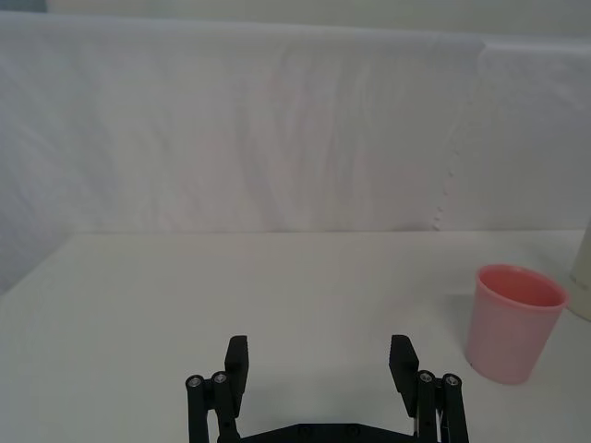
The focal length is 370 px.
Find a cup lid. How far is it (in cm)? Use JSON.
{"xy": [513, 321], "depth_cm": 29.9}
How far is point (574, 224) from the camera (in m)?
0.654
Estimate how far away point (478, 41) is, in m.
0.506
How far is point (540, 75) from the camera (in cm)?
53.3
